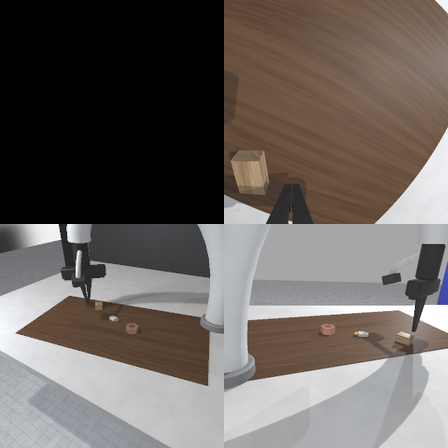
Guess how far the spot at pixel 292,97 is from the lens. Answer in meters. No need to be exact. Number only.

0.12

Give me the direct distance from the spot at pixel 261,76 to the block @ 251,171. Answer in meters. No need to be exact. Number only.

0.08

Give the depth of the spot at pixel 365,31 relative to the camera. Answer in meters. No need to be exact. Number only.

0.12

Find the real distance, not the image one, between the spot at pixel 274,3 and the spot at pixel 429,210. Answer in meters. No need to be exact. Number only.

0.32

